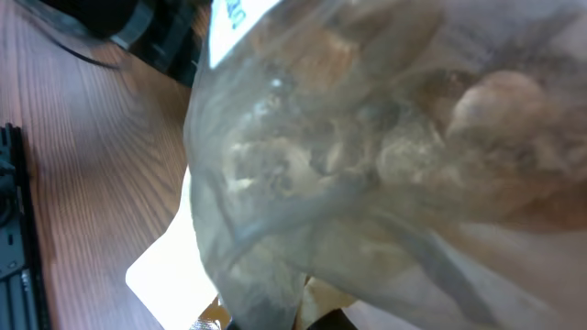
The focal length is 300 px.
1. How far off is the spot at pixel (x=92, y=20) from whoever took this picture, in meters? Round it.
0.23 m
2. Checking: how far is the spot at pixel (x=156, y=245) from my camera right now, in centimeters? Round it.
39 cm
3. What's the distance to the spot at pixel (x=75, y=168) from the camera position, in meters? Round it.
0.46 m
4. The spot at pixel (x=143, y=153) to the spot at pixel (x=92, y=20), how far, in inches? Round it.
10 in
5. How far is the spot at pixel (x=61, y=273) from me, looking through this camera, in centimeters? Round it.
40 cm
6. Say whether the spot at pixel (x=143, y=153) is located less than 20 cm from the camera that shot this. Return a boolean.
false
